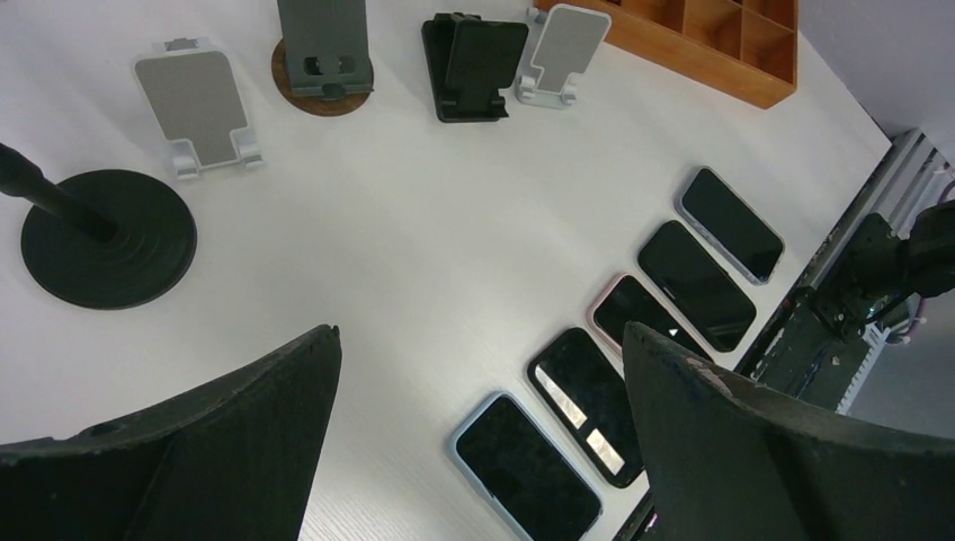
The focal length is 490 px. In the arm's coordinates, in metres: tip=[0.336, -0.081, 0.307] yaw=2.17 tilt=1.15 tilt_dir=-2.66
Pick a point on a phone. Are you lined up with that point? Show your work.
Phone: pixel (511, 462)
Going straight down, the gripper lands at: (391, 374)
Gap right in the picture ≈ 0.107 m
Gap up in the picture ≈ -0.076 m
Picture right, in the arm's axes = (cos(yaw), sin(yaw)) = (cos(2.17), sin(2.17)) = (-0.564, 0.826)
Picture up, in the arm's axes = (-sin(yaw), cos(yaw)) = (-0.826, -0.564)
Move = gap right * picture right + gap up * picture up = 0.107 * (-0.564, 0.826) + (-0.076) * (-0.826, -0.564) = (0.002, 0.131) m
Goal = tip + move = (0.336, -0.081) + (0.002, 0.131) = (0.338, 0.050) m
Length of the move = sqrt(0.002^2 + 0.131^2) = 0.131 m
Lined up (within 0.02 m)? 0.131 >= 0.02, so no
